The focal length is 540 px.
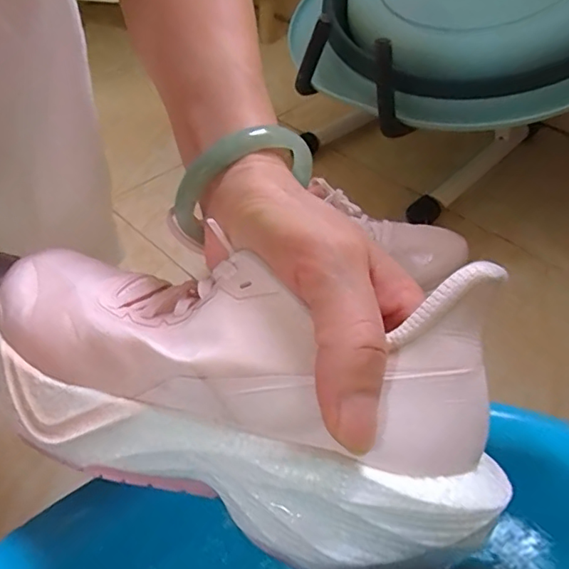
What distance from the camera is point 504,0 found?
1.874ft

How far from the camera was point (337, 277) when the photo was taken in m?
0.174

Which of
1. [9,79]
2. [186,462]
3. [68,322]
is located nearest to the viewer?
[186,462]

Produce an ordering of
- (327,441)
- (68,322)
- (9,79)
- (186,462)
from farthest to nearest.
(9,79)
(68,322)
(186,462)
(327,441)

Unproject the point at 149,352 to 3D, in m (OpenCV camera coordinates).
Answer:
(-0.051, 0.025, 0.204)

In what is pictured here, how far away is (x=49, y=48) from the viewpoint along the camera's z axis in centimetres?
24.8

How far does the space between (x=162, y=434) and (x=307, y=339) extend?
0.068m

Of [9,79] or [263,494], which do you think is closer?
[263,494]

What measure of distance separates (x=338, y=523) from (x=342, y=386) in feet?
0.146

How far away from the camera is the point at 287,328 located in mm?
185

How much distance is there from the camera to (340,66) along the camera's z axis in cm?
58.8

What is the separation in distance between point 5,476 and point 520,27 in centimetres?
62.7

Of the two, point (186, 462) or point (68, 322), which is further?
point (68, 322)

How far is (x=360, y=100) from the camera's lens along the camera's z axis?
22.41 inches

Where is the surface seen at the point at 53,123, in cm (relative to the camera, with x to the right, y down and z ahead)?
(-12.3, -8.6, 28.1)

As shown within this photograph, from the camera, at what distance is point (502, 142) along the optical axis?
73.1 centimetres

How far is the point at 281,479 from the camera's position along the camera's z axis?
0.598ft

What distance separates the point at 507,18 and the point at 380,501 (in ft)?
1.822

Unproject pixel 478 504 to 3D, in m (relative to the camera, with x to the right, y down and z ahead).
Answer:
(0.060, 0.068, 0.176)

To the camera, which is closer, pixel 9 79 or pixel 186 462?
pixel 186 462

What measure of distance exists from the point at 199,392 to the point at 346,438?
2.24 inches

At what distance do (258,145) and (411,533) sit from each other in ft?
0.496

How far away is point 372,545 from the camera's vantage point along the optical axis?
173mm
